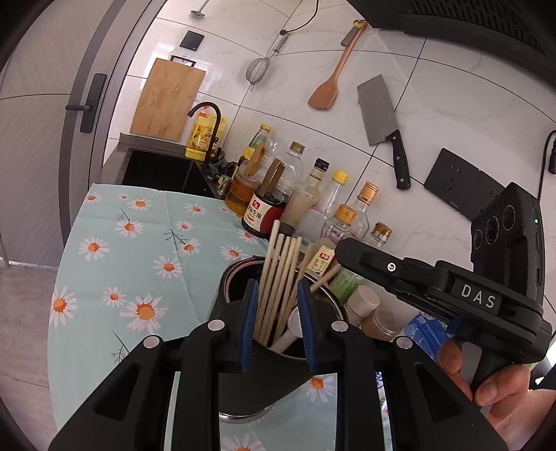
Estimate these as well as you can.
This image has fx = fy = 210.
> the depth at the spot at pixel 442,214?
Roughly 11.9 in
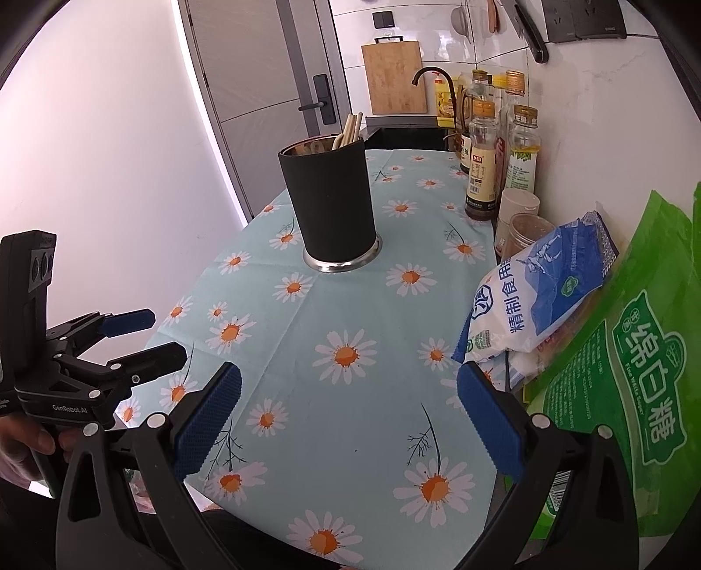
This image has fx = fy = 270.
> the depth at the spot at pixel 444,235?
Roughly 15.3 in
